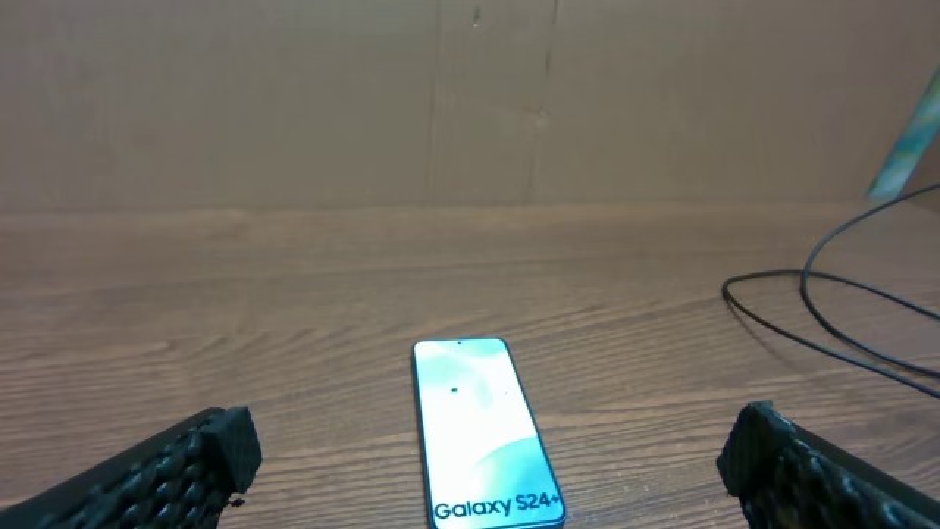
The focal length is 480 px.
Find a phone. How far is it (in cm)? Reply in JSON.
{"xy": [491, 484], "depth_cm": 27.1}
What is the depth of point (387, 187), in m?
0.613
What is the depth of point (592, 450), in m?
0.309
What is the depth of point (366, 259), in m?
0.493
